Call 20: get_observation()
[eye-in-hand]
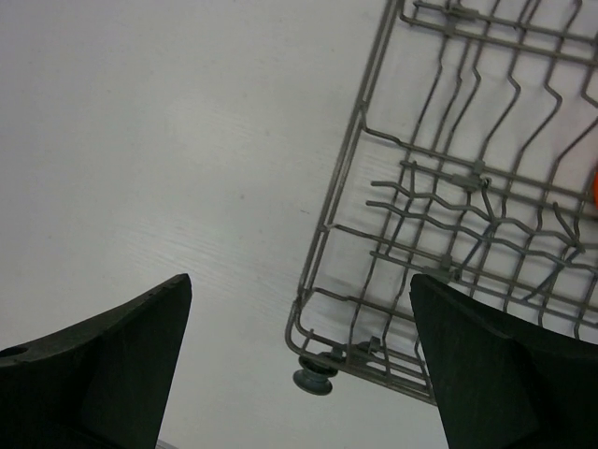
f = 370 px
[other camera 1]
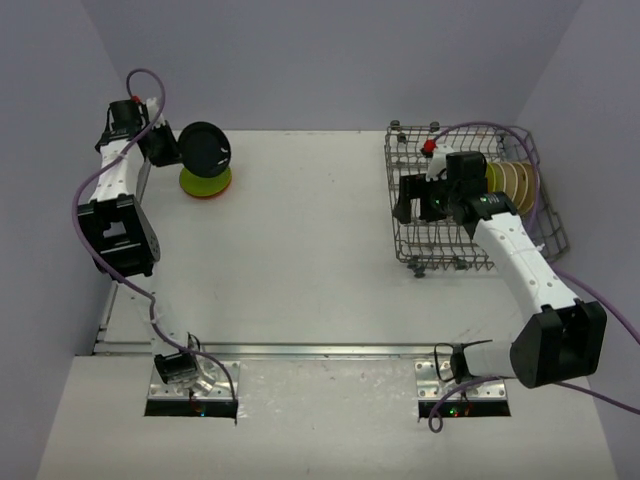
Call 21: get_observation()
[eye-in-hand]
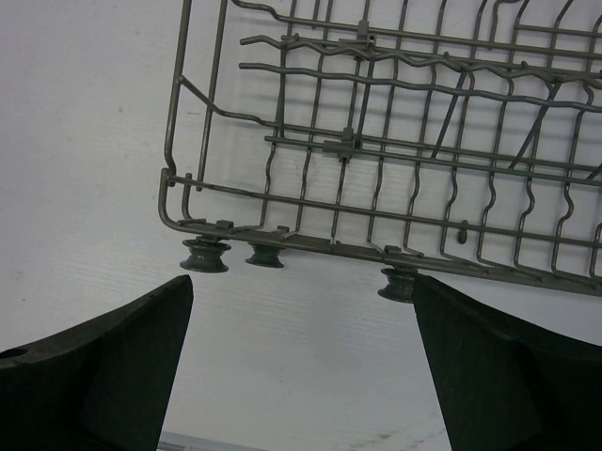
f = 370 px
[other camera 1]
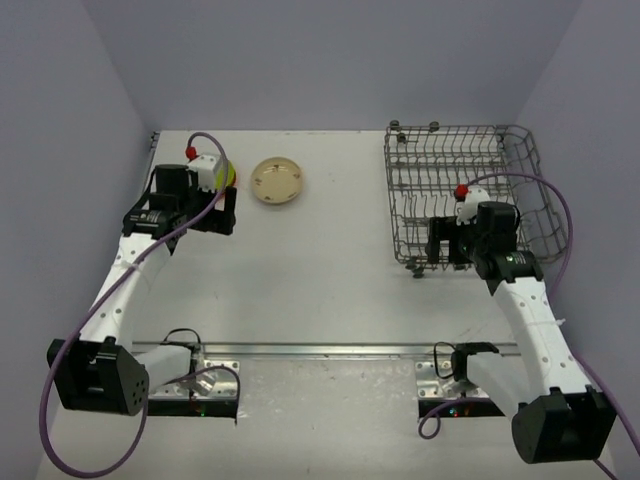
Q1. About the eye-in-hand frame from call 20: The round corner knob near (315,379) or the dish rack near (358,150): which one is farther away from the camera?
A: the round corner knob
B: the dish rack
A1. B

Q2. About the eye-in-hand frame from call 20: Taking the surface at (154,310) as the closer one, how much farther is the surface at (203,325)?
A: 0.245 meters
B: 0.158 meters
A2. A

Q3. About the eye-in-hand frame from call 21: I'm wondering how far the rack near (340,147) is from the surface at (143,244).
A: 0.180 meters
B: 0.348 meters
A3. A

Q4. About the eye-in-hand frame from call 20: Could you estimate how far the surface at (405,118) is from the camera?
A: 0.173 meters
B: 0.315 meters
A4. B

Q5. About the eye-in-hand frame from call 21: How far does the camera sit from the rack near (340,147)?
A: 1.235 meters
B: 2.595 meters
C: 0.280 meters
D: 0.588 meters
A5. C

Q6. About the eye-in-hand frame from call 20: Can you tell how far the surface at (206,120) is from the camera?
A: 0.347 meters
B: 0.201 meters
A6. A

